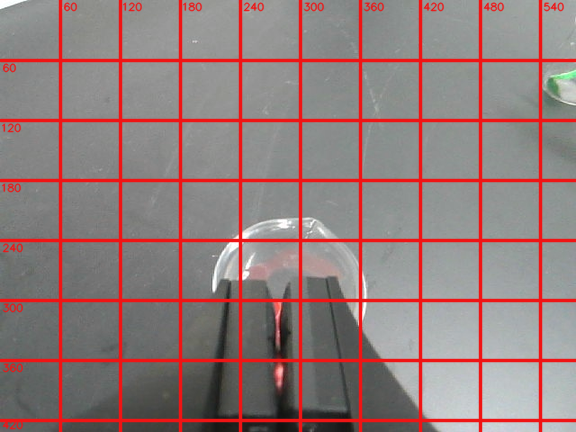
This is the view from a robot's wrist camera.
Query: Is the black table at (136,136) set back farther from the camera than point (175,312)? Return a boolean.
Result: True
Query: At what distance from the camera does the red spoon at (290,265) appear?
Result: Depth: 24.6 centimetres.
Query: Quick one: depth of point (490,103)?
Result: It's about 35.5 centimetres away.
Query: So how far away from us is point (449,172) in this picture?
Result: Somewhere near 30.8 centimetres.
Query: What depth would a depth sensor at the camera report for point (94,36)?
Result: Close to 37.3 centimetres.
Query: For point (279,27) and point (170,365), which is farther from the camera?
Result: Point (279,27) is more distant.
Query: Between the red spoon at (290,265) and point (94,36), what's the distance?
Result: Looks like 26.7 centimetres.
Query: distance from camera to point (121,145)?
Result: Close to 30.1 centimetres.
